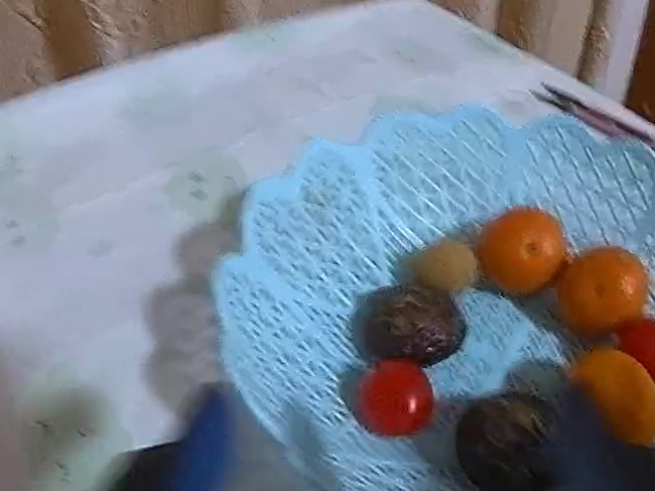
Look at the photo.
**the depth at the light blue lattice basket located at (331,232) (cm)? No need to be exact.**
around 26 cm

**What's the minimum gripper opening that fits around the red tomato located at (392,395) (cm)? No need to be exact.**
around 3 cm

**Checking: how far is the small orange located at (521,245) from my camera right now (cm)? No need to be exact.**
around 26 cm

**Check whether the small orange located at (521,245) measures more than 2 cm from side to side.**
yep

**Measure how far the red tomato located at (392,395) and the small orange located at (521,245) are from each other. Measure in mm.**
around 88 mm

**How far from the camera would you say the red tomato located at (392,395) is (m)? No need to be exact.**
around 0.21 m

